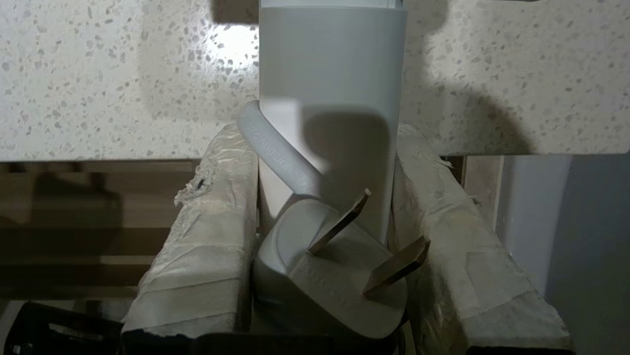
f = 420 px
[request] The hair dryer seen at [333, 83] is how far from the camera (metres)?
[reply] About 0.101 metres.
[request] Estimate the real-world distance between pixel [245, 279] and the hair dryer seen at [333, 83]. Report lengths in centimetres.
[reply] 4.9 centimetres
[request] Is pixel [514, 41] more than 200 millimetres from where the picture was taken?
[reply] yes
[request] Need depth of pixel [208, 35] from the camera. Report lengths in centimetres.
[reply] 23.7 centimetres from the camera.
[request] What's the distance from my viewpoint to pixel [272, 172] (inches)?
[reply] 4.3 inches.
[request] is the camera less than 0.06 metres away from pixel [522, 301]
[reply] no
